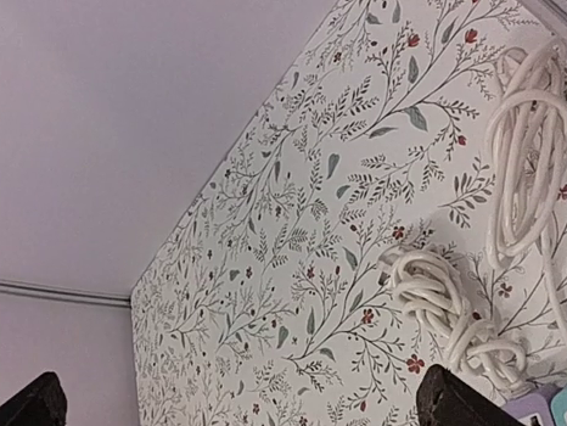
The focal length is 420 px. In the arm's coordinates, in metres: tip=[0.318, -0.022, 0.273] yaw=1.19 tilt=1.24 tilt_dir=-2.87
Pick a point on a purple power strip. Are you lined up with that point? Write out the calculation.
Purple power strip: pixel (531, 409)
Spot straight below the gripper: (566, 332)
Error right in the picture ~ -0.025 m
Error up in the picture ~ -0.048 m
Picture right, in the arm's axes = (cos(yaw), sin(yaw)) = (cos(1.19), sin(1.19)) = (0.372, 0.928)
Picture up, in the arm's axes = (-sin(yaw), cos(yaw)) = (-0.928, 0.372)
Move = error right * picture right + error up * picture up = -0.025 * (0.372, 0.928) + (-0.048) * (-0.928, 0.372) = (0.035, -0.041) m
New position = tip + move = (0.318, -0.022) + (0.035, -0.041) = (0.353, -0.063) m
Distance to move = sqrt(0.035**2 + (-0.041)**2) = 0.054 m
Lined up (within 0.02 m)? 0.054 >= 0.02, so no
